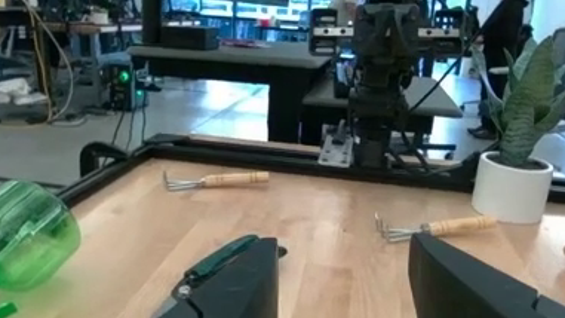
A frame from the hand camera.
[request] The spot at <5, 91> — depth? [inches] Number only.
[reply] 169.5
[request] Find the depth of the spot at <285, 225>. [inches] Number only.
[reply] 23.0
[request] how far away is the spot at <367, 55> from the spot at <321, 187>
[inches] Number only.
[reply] 8.7
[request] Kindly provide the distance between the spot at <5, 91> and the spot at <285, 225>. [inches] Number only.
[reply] 177.5
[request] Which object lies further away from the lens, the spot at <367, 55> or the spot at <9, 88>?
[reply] spot at <9, 88>
